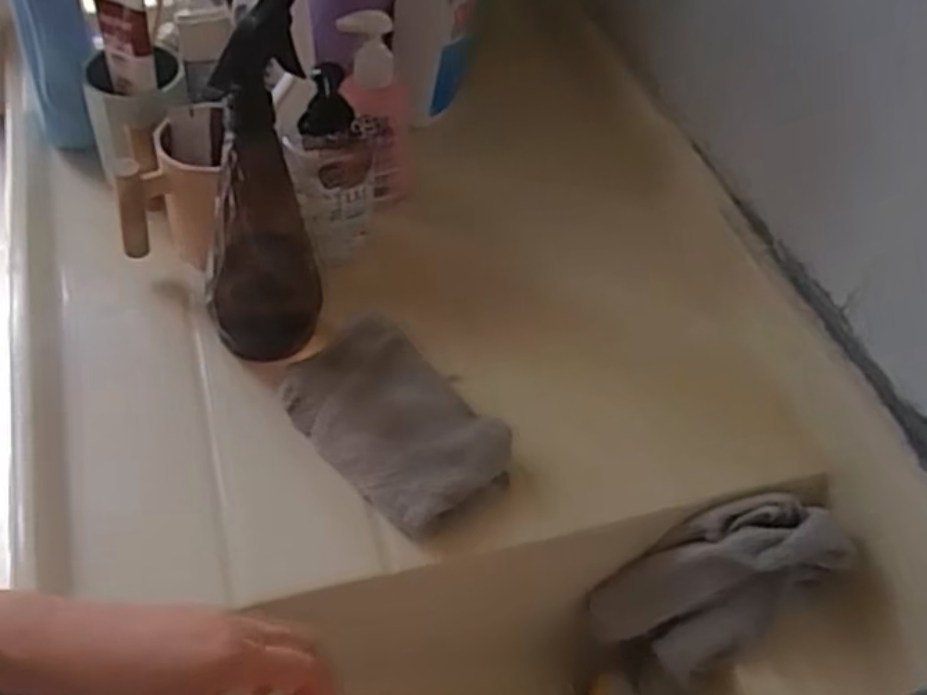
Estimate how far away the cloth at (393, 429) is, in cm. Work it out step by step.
Opposite edges: (315, 351), (476, 507)
Actual span ≈ 15.3 cm
Span in the image = √((476 − 315)² + (507 − 351)²) = 224 px
Focal length ≈ 880 px
Distance from the camera = focal length × actual span / span in the image = 880 × 15.3 / 224 = 60.1 cm
